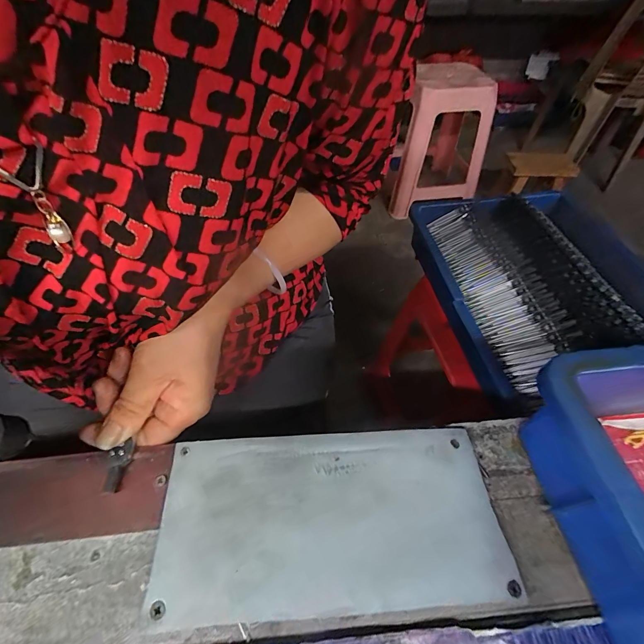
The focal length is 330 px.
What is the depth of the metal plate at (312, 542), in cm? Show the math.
Edge pixels: (143, 604), (520, 574)
True size ≈ 22.8 cm
Size in pixels = √((520 - 143)² + (604 - 574)²) = 378 px
Distance from the camera = focal length × true size / size in pixels = 330 × 22.8 / 378 = 19.9 cm
